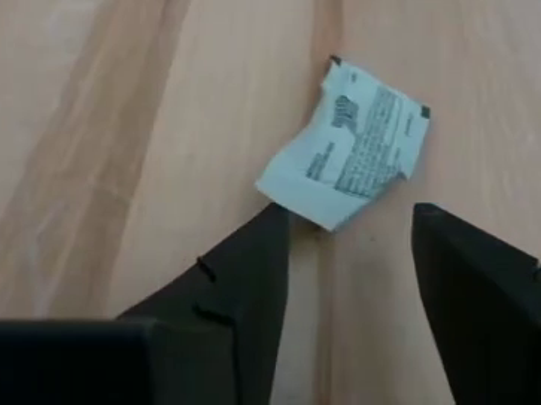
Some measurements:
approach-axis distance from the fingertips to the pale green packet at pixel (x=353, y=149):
1.8 cm
